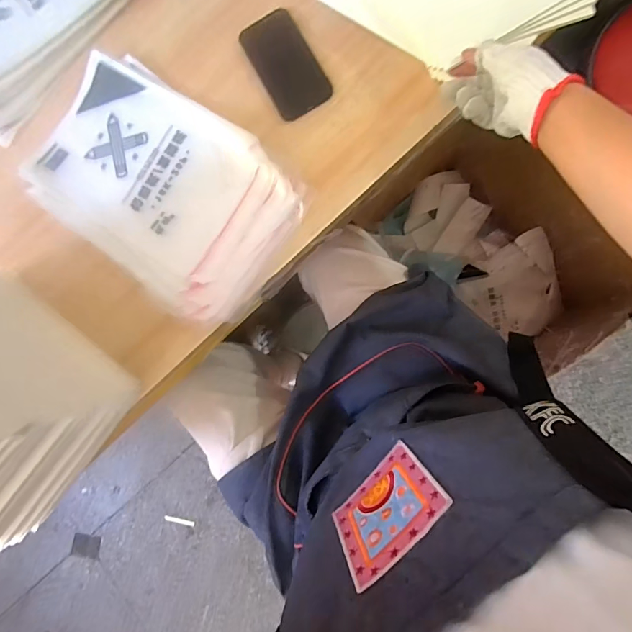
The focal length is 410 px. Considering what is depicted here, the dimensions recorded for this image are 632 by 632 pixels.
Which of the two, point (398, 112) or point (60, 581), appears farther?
point (60, 581)

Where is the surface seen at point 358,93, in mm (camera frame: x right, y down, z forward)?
(54, -286, 521)

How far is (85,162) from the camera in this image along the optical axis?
21.95 inches

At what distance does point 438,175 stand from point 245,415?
91.2 centimetres

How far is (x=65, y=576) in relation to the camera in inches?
51.67

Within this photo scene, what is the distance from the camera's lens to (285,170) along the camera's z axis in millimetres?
510

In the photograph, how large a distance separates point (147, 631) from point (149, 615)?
1.76 inches

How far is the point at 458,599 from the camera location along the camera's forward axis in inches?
7.96

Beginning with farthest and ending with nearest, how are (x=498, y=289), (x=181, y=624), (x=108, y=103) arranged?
1. (x=181, y=624)
2. (x=498, y=289)
3. (x=108, y=103)

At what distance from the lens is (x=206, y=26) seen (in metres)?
0.562

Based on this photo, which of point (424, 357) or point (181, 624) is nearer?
point (424, 357)

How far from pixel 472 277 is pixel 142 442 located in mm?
1181

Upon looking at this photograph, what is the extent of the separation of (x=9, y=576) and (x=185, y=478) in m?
0.635

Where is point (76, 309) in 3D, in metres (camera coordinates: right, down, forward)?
(-0.321, -0.009, 0.543)

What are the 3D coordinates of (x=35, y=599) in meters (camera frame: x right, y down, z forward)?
(-0.907, 0.919, 1.312)

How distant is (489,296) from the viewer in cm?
114.4

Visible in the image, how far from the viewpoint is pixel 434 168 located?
3.796 ft

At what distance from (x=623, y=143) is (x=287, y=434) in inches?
18.02

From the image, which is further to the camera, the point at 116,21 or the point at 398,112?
the point at 116,21

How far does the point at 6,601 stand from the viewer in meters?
1.297

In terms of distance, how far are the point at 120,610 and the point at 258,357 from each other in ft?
3.426

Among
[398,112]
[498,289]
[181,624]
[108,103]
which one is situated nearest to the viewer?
[398,112]

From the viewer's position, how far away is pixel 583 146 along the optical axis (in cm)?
35.3
